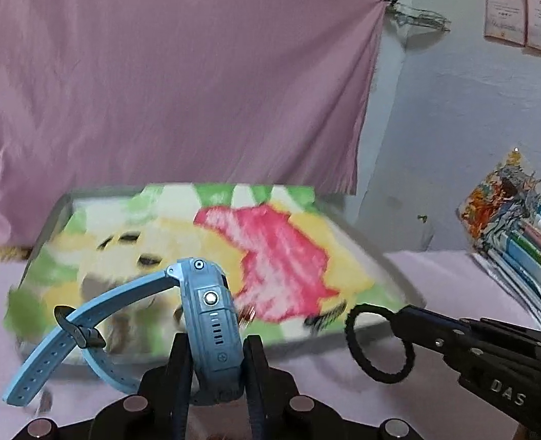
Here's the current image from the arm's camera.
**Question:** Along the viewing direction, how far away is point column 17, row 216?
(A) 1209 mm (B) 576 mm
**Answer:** (B)

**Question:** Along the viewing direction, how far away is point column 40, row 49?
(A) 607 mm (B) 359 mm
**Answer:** (A)

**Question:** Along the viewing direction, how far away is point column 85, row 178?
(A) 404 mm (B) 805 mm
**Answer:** (B)

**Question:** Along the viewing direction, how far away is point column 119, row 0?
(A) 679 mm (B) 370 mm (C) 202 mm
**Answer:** (A)

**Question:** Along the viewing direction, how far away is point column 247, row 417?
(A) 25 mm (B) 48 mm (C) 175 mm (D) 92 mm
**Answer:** (C)

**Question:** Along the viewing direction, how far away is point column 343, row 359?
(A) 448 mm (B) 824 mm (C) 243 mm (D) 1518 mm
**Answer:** (C)

